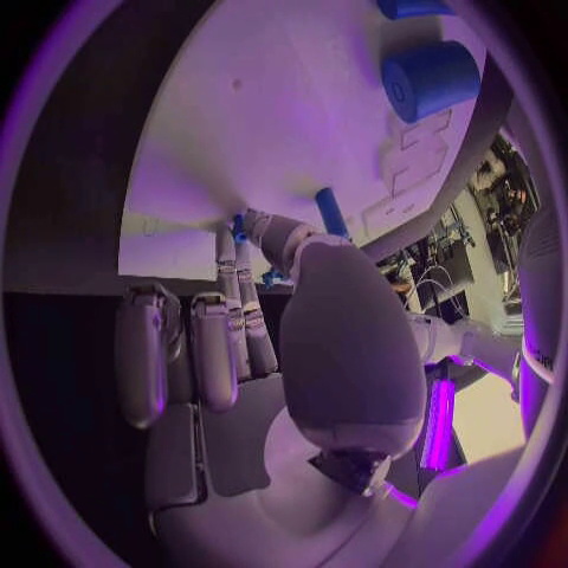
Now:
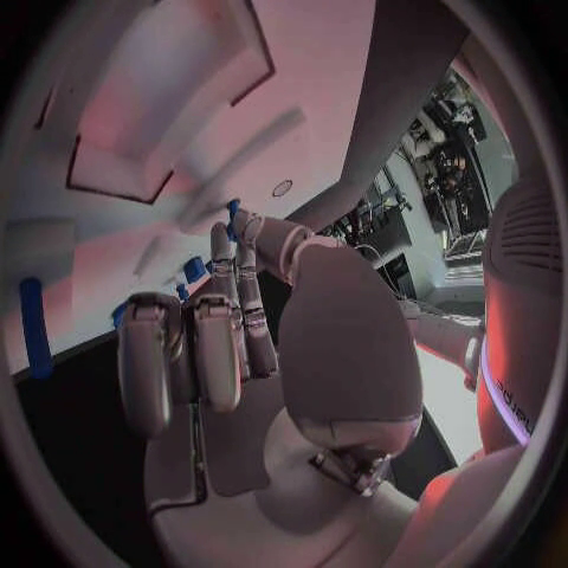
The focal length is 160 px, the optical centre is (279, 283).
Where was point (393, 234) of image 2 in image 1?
[456, 270]
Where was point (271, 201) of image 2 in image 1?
[398, 216]
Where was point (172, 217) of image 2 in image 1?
[370, 207]
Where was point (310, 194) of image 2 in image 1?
[411, 217]
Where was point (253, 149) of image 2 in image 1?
[411, 188]
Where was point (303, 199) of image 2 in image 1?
[407, 220]
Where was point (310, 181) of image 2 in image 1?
[416, 208]
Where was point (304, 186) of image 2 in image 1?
[413, 211]
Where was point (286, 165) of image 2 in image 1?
[415, 197]
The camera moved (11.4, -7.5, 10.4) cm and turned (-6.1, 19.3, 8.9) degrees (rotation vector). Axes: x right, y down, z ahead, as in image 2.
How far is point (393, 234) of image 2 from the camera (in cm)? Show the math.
Same point in image 1: (456, 270)
Lens distortion: too large to triangulate
Depth by eye ≈ 123.2 cm
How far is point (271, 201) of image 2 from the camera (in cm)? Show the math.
Same point in image 1: (398, 216)
Lens distortion: too large to triangulate
Depth by eye ≈ 16.3 cm
